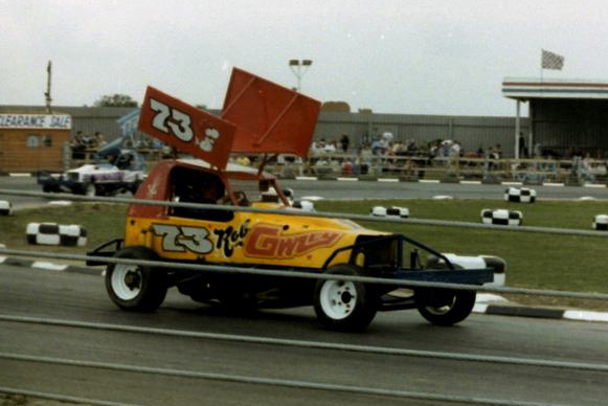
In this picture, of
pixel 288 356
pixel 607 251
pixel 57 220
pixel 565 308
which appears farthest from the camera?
pixel 57 220

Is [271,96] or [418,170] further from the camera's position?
[418,170]

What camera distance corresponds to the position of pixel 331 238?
8.85m

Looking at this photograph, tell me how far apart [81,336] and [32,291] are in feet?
9.71

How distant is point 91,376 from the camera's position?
616 cm

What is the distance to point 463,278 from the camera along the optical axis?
865cm

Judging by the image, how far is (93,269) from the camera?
1255 centimetres

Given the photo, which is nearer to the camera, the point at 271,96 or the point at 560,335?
the point at 560,335

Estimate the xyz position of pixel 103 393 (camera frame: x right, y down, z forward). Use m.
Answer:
(-1.06, 1.01, 5.67)

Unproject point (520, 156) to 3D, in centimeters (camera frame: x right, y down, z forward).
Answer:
(890, -191, 4422)

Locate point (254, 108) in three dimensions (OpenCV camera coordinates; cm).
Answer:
(-47, -91, 1031)

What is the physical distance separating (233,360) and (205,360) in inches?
7.8

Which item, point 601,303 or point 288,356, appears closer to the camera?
point 288,356

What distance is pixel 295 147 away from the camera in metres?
10.3

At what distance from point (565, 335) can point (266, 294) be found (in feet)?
8.18

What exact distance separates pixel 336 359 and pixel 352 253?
1.85 metres

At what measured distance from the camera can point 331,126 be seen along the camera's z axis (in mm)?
49958

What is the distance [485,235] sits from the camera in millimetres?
16904

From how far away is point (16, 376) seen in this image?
19.3ft

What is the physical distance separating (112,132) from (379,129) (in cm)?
1237

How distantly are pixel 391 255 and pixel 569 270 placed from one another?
4.39m

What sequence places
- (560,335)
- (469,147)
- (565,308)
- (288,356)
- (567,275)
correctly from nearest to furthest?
(288,356), (560,335), (565,308), (567,275), (469,147)

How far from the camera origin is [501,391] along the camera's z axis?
623 centimetres
